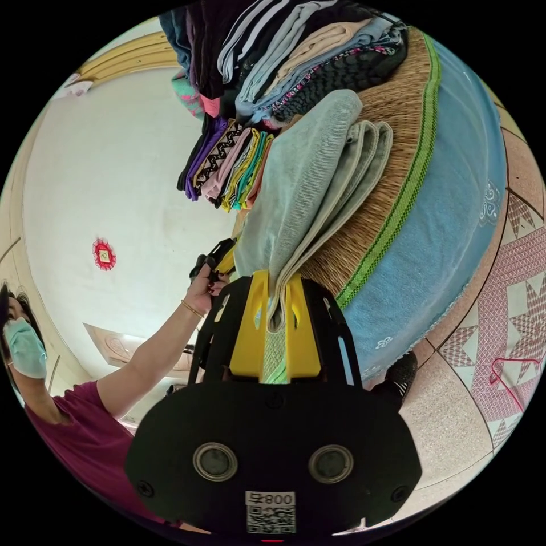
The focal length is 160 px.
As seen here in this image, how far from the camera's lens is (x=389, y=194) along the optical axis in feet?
0.451

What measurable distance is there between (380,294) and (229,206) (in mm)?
732

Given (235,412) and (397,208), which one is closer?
(235,412)

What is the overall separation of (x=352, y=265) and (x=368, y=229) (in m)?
0.046

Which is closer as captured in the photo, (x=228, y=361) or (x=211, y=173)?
(x=228, y=361)

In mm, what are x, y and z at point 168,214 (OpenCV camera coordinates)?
(-886, -499, 1164)

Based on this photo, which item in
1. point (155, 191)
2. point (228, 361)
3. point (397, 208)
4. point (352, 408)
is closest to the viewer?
point (352, 408)

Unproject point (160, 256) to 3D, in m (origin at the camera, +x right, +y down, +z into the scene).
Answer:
(-1.069, -0.165, 1.316)

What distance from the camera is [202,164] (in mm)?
571

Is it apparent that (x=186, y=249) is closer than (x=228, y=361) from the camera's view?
No

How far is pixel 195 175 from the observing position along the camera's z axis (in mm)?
581

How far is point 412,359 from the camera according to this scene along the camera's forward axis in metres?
0.533

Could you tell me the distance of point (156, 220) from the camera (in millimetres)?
1149

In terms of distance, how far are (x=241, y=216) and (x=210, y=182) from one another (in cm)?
51.3

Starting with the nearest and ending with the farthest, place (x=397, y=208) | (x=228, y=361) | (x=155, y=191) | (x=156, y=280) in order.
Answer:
1. (x=228, y=361)
2. (x=397, y=208)
3. (x=155, y=191)
4. (x=156, y=280)

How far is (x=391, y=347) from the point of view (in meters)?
0.243

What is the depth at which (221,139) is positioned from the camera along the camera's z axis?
1.778ft

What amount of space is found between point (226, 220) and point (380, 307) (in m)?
1.388

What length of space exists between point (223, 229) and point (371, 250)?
139.0 centimetres

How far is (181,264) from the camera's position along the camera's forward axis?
1.420m

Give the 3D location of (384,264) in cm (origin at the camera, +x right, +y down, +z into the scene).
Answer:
(12.0, -1.0, 14.9)

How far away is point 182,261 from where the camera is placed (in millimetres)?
1404

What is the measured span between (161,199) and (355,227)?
4.833 ft
